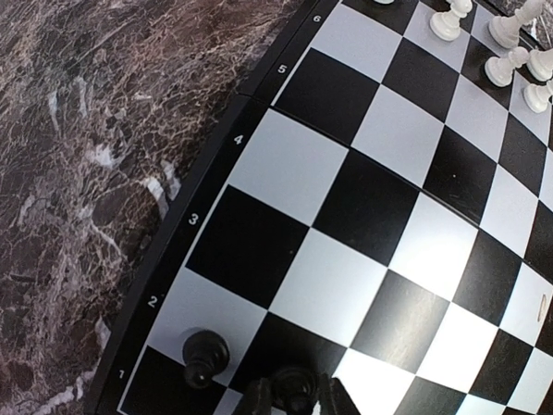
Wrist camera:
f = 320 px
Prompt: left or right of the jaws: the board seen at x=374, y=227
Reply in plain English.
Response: Right!

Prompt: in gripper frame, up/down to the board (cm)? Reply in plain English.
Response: Approximately 4.1 cm up.

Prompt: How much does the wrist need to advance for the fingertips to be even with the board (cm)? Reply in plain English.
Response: About 3.7 cm along the axis.

